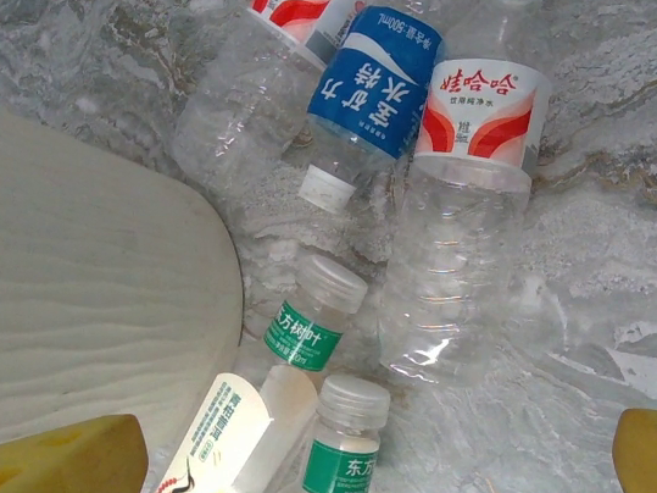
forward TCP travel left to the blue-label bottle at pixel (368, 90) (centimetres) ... 19.7
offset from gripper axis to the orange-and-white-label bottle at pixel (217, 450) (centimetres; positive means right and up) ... [-8.9, -14.0]
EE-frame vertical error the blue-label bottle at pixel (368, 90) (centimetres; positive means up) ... +4.3
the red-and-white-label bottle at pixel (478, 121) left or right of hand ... right
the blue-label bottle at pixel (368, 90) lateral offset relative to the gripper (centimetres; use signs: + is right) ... -0.4
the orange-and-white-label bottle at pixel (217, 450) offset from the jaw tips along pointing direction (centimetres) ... 12.4
